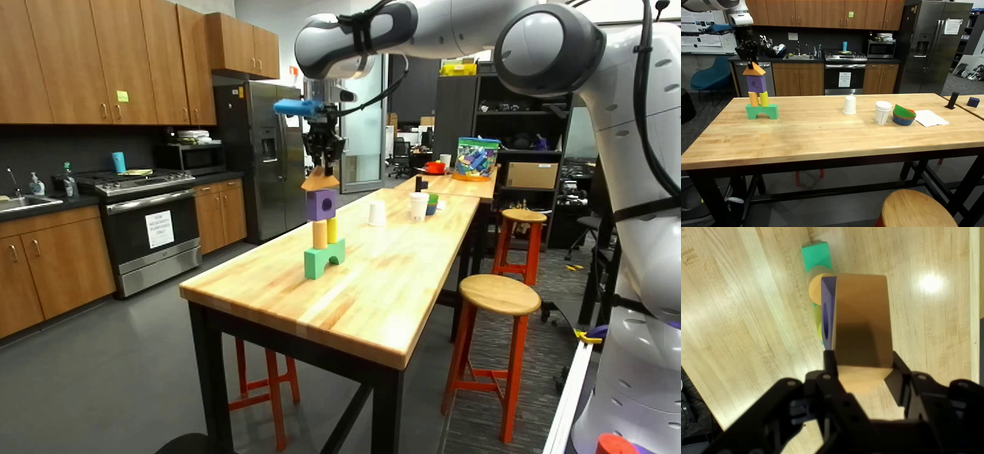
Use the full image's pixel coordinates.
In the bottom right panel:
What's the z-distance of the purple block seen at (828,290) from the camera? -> 20.8 cm
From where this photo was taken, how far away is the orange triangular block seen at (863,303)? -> 16.8 cm
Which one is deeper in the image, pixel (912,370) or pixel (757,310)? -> Pixel (912,370)
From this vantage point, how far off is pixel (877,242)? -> 39.9 cm
